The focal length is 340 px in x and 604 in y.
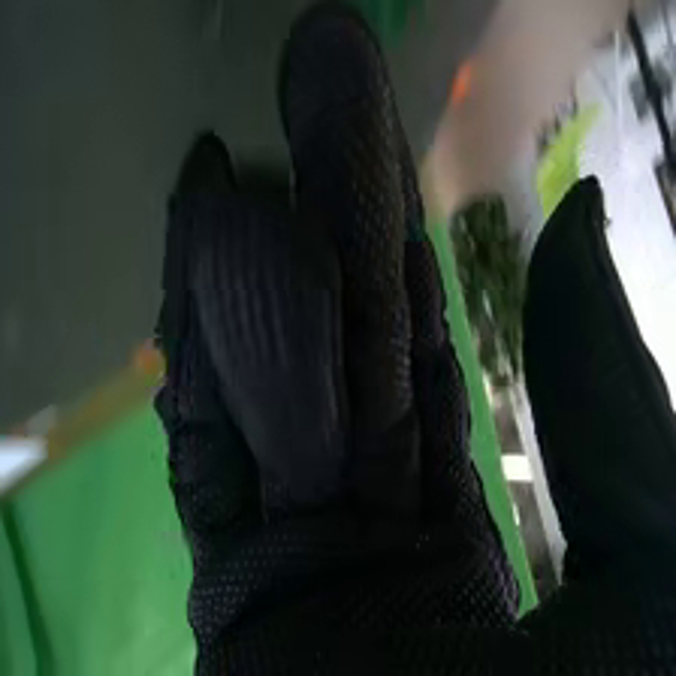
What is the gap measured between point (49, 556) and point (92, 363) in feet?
4.015

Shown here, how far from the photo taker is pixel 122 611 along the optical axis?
3.805ft

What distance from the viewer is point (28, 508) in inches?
45.17

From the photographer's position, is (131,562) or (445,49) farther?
(131,562)

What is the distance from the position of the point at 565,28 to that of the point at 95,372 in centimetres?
48.1

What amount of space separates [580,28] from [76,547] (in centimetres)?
153.1

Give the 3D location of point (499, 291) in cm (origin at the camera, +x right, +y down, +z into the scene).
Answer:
(127.4, -20.3, 274.1)

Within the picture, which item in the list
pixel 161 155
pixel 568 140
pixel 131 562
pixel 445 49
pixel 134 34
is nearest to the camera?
pixel 134 34

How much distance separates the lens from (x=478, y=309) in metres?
2.669

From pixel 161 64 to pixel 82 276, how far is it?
11.4cm

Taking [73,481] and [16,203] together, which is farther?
[73,481]

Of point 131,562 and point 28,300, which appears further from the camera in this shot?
point 131,562

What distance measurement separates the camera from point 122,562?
3.863ft

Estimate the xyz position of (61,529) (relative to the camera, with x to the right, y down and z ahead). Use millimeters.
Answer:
(-960, 374, 1160)

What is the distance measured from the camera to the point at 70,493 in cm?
117.6

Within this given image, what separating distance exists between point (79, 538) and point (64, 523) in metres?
0.058

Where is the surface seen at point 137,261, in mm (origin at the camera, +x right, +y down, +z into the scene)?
(-136, -28, 227)

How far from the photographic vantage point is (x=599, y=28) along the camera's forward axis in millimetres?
377

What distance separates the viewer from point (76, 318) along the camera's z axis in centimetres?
23.4

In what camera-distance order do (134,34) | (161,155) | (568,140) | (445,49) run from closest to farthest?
(134,34) < (161,155) < (445,49) < (568,140)

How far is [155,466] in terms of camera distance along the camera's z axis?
1.226 meters

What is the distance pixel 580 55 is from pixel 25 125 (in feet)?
1.666

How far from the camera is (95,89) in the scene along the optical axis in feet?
0.446
